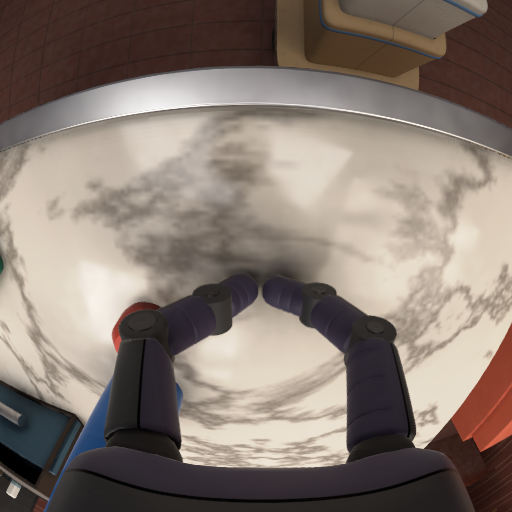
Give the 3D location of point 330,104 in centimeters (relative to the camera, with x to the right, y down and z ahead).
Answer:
(3.2, -6.5, 9.5)

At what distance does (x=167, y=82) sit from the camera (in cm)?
9.2

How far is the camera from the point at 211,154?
0.115 m

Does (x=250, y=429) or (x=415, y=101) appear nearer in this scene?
(x=415, y=101)

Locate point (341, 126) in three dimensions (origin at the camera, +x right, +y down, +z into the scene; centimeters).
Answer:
(4.0, -6.1, 10.8)

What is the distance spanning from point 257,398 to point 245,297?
0.108m

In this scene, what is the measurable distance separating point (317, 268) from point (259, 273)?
3.1cm

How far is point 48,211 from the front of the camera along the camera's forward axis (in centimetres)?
12.5

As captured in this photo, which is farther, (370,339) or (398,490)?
(370,339)

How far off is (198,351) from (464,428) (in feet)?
7.728

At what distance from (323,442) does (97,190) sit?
288mm

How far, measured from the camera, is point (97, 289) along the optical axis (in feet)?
0.475

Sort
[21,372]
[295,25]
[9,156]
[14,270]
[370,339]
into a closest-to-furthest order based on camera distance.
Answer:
1. [370,339]
2. [9,156]
3. [14,270]
4. [21,372]
5. [295,25]

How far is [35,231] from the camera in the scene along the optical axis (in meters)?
0.130

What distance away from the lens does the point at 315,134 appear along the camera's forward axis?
0.110 metres

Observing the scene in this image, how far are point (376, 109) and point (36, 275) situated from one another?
0.236 meters

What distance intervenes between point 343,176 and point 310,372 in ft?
0.426

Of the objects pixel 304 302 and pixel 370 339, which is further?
pixel 304 302

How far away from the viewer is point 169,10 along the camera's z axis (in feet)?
2.276

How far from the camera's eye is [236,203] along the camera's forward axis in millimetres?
124

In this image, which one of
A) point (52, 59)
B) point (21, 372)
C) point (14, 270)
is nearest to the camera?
point (14, 270)

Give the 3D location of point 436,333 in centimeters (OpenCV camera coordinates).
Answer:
(13.4, 5.8, 15.4)

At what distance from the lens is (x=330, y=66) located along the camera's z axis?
2.107ft
